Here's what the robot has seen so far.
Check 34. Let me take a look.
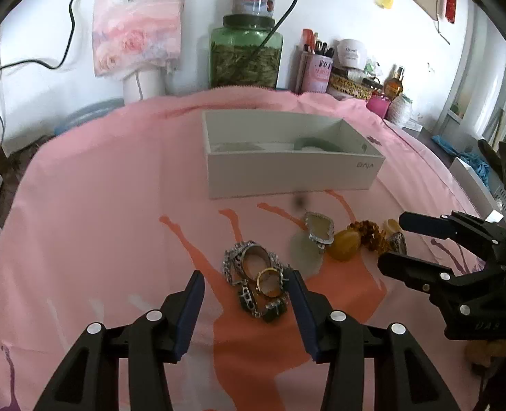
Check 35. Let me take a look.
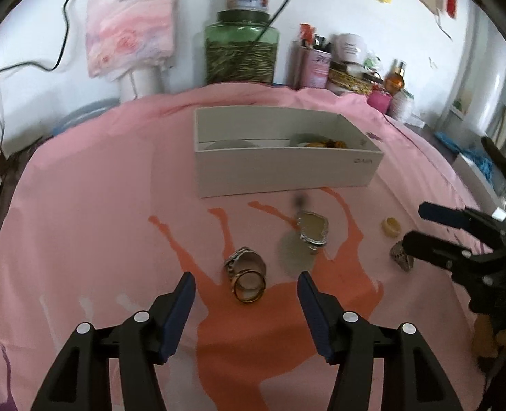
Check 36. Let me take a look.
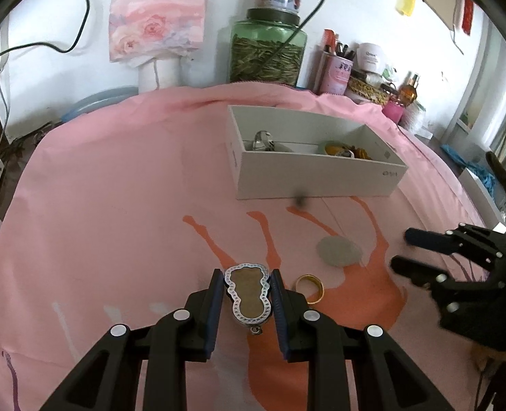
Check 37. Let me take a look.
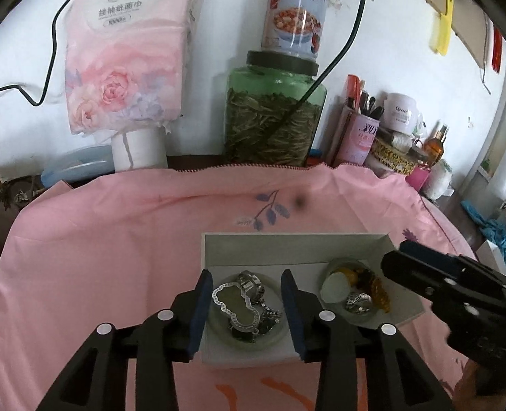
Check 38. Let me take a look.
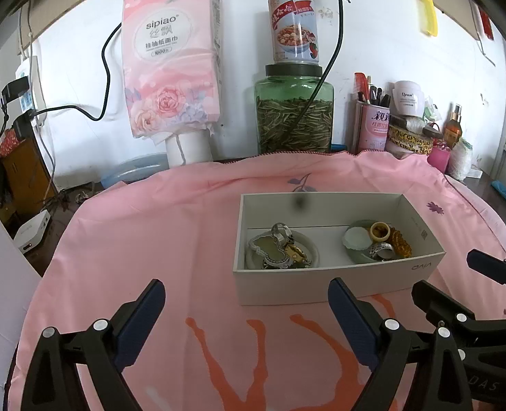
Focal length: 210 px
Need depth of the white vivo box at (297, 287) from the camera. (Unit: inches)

5 in

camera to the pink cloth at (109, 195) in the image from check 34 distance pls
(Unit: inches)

7 in

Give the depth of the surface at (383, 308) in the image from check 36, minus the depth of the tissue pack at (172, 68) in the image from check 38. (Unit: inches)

-3 in

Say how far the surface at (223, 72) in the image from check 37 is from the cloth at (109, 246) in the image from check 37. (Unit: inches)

10 in

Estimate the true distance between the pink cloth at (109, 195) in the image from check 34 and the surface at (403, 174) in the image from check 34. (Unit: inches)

15 in

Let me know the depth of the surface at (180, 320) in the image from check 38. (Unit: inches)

6 in

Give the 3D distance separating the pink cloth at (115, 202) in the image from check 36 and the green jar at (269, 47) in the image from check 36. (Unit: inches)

11 in

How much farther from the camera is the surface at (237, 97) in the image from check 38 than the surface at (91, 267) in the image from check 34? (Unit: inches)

8 in

